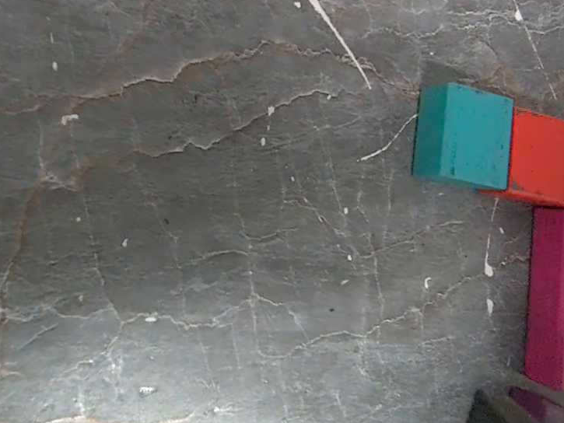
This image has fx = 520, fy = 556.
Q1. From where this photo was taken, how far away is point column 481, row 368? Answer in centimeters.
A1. It's about 21.1 cm away.

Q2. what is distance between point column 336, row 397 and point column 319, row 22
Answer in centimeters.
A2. I get 11.7 cm.

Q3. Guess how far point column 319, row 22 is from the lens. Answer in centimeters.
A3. Maybe 17.4 cm.

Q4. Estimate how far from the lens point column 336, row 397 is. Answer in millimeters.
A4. I'd say 184 mm.

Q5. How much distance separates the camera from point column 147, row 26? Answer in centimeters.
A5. Close to 14.8 cm.

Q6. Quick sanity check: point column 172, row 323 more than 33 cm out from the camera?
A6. No.

